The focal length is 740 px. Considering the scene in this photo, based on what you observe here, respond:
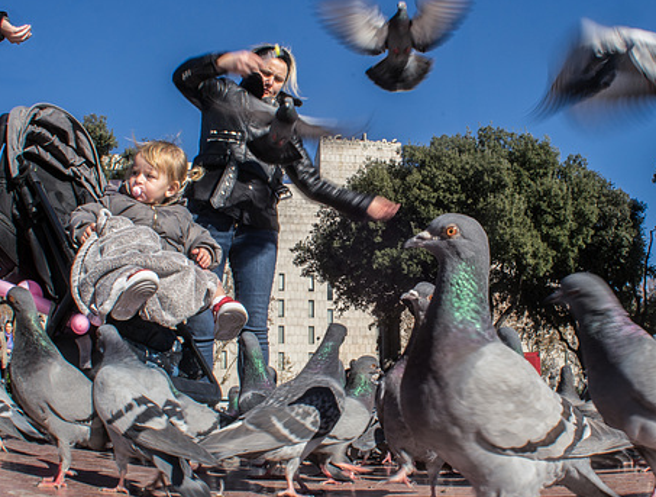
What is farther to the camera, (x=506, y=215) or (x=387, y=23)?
(x=506, y=215)

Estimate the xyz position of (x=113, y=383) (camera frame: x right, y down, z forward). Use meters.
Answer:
(-1.17, 0.74, 4.03)

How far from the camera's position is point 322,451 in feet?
18.4

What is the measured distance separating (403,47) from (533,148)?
27.1 meters

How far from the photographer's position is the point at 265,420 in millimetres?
4473

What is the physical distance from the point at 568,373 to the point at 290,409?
5.98 m

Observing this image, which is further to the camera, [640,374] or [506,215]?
[506,215]

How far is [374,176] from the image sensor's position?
32.0 metres

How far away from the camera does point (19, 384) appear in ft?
14.6

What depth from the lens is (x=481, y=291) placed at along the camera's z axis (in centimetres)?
347

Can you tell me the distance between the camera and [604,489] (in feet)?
11.9

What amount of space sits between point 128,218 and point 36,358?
125 centimetres

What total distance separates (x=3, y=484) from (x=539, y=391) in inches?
110

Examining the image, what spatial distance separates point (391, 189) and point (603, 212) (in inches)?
384

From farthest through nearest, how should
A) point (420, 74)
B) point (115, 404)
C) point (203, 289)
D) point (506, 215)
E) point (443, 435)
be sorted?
point (506, 215) > point (420, 74) > point (203, 289) > point (115, 404) > point (443, 435)

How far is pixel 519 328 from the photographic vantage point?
39997 millimetres

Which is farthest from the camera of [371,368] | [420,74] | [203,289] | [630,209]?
[630,209]

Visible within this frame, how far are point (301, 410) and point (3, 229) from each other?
9.43ft

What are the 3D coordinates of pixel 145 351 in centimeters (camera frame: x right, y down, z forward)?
(-134, 76, 541)

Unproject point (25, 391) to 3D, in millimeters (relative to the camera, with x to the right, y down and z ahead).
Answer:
(-1825, 864, 4409)

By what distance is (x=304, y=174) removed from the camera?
5.75 metres

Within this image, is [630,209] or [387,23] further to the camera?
[630,209]

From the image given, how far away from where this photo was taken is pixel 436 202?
3043 cm
